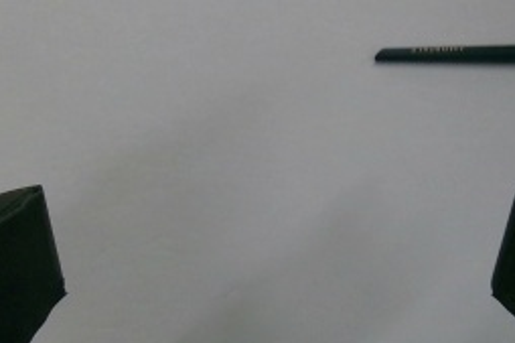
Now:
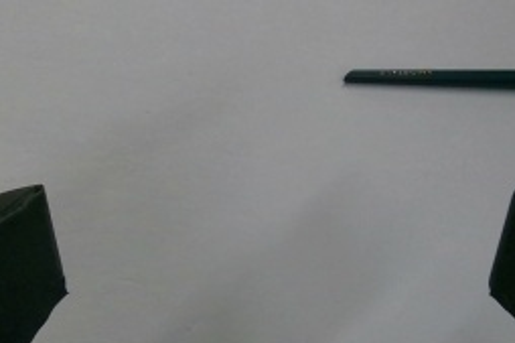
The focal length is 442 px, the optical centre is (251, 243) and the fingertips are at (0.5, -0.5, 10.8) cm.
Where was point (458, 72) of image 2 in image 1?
[492, 48]
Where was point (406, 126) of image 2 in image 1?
[438, 103]
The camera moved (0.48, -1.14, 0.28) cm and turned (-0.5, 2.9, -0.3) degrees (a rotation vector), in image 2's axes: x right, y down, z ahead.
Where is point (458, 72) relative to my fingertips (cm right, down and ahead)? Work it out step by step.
Match in image 1: (492, 48)
Lens distortion: small
Without the rotation = (492, 48) rotated by (0.5, -2.9, 0.3) degrees = (466, 50)
Shift in y = 50 − 72 = -22 px
Pixels from centre = 50 − 243 = -193 px
Depth = (focal length × move down − pixels from centre × move ahead) / shift = (442 × (-1.14) − (-193) × 0.28) / (-22) = (-503.88 − (-54.04)) / (-22) = -449.84 / (-22) = 20.4 cm
Right of the camera = (x − centre x) × depth / focal length = (458 − 251) × 20.4 / 442 = 9.6 cm
Down from the camera = (y − centre y) × depth / focal length = (72 − 243) × 20.4 / 442 = -7.9 cm
Offset = (right, down, depth) − fingertips = (9.6, -7.9, 20.4) − (0.5, -0.5, 10.8) = (9.1, -7.4, 9.6) cm
Would closing now pinch that exact spot? no
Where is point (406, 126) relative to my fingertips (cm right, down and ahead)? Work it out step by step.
Match in image 1: (438, 103)
Lens distortion: small
Without the rotation = (438, 103) rotated by (0.5, -2.9, 0.3) degrees = (413, 102)
Shift in y = 102 − 126 = -24 px
Pixels from centre = 102 − 243 = -141 px
Depth = (focal length × move down − pixels from centre × move ahead) / shift = (442 × (-1.14) − (-141) × 0.28) / (-24) = (-503.88 − (-39.48)) / (-24) = -464.4 / (-24) = 19.3 cm
Right of the camera = (x − centre x) × depth / focal length = (406 − 251) × 19.3 / 442 = 6.8 cm
Down from the camera = (y − centre y) × depth / focal length = (126 − 243) × 19.3 / 442 = -5.1 cm
Offset = (right, down, depth) − fingertips = (6.8, -5.1, 19.3) − (0.5, -0.5, 10.8) = (6.3, -4.6, 8.5) cm
Would closing now pinch that exact spot? no
